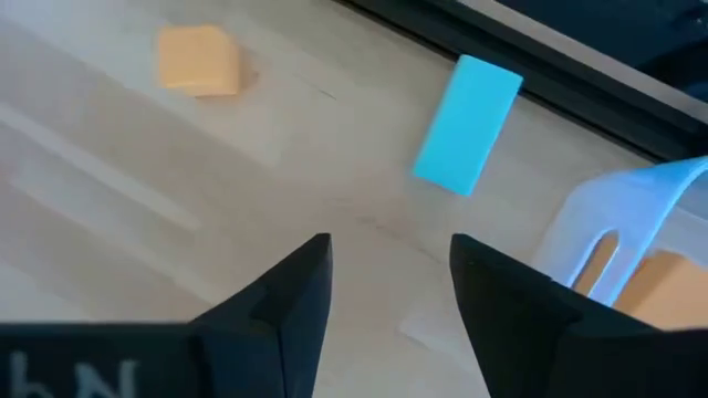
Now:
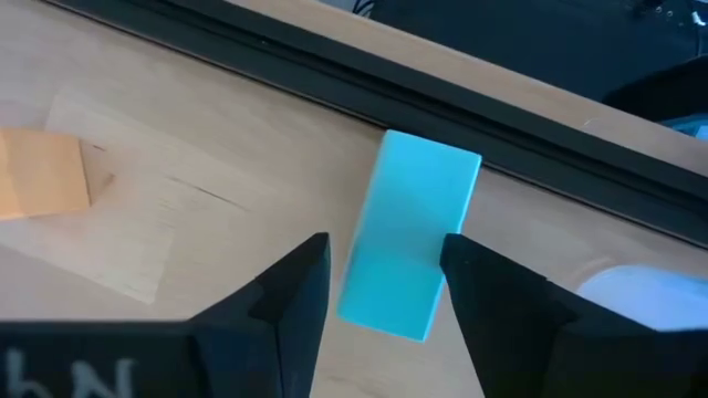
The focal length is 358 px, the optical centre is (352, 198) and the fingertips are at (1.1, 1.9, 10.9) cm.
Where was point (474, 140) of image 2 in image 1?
[519, 67]
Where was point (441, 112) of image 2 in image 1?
[498, 48]
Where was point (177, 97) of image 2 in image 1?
[310, 22]
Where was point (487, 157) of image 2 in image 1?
[526, 81]
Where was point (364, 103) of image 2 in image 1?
[445, 36]
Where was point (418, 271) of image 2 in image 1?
[471, 149]
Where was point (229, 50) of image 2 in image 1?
out of view
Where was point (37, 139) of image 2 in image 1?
[211, 35]
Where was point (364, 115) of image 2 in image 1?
[445, 43]
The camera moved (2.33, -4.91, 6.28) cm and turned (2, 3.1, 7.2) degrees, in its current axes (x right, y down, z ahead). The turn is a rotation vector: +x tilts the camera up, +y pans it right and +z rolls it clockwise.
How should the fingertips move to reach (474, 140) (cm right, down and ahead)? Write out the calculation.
Same point in image 1: (519, 67)
Lens distortion: small
Corrected for the turn = (519, 67) rotated by (-2, -3.1, -7.2) degrees = (478, 66)
Parallax in y = 66 − 140 = -74 px
Pixels from centre = 66 − 198 = -132 px
Depth = (focal length × move down − pixels from centre × move ahead) ÷ parallax = (358 × (-4.91) − (-132) × 6.28) ÷ (-74) = (-1757.78 − (-828.96)) ÷ (-74) = -928.82 ÷ (-74) = 12.6 cm
Right of the camera = (x − centre x) × depth ÷ focal length = (474 − 352) × 12.6 ÷ 358 = 4.3 cm
Down from the camera = (y − centre y) × depth ÷ focal length = (140 − 198) × 12.6 ÷ 358 = -2.0 cm
Offset = (right, down, depth) − fingertips = (4.3, -2.0, 12.6) − (1.1, 1.9, 10.9) = (3.2, -3.9, 1.7) cm
Would closing now pinch that exact spot? no
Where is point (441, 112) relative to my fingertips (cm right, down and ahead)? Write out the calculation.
Same point in image 1: (498, 48)
Lens distortion: small
Corrected for the turn = (498, 48) rotated by (-2, -3.1, -7.2) degrees = (456, 50)
Parallax in y = 50 − 112 = -62 px
Pixels from centre = 50 − 198 = -148 px
Depth = (focal length × move down − pixels from centre × move ahead) ÷ parallax = (358 × (-4.91) − (-148) × 6.28) ÷ (-62) = (-1757.78 − (-929.44)) ÷ (-62) = -828.34 ÷ (-62) = 13.4 cm
Right of the camera = (x − centre x) × depth ÷ focal length = (441 − 352) × 13.4 ÷ 358 = 3.3 cm
Down from the camera = (y − centre y) × depth ÷ focal length = (112 − 198) × 13.4 ÷ 358 = -3.2 cm
Offset = (right, down, depth) − fingertips = (3.3, -3.2, 13.4) − (1.1, 1.9, 10.9) = (2.2, -5.1, 2.5) cm
Would closing now pinch that exact spot? no
